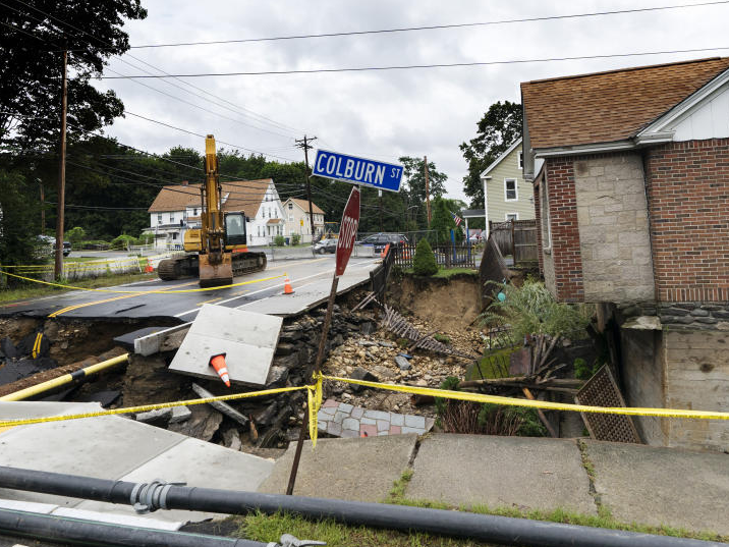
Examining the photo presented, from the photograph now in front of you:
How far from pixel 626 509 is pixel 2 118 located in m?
29.7

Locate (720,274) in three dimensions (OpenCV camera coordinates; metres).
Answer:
(5.51, 0.02, 7.22)

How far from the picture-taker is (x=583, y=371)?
392 inches

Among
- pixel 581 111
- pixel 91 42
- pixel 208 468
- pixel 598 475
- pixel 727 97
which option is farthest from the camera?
pixel 91 42

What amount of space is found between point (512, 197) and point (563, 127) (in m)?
28.3

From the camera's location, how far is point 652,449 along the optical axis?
4.89 metres

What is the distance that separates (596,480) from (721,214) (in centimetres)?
540

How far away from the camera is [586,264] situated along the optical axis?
7970 mm

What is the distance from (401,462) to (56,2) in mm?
28516

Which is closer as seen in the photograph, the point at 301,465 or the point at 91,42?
the point at 301,465

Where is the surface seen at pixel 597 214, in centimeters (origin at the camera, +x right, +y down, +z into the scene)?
(393, -99, 791)

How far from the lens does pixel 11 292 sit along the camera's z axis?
18.4m

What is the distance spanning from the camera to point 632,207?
773 cm

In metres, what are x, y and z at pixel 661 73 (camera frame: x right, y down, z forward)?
(5.93, -3.97, 9.41)

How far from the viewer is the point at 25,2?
877 inches

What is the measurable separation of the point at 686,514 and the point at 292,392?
7.65 meters

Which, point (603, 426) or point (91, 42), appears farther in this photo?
point (91, 42)

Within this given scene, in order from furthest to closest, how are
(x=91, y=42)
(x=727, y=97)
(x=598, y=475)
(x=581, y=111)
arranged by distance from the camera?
(x=91, y=42) > (x=581, y=111) > (x=727, y=97) > (x=598, y=475)

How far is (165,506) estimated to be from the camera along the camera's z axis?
10.8ft

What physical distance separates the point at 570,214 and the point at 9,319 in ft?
46.2

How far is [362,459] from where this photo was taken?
459 centimetres

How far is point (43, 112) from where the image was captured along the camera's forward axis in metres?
24.5

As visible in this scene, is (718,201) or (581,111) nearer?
(718,201)
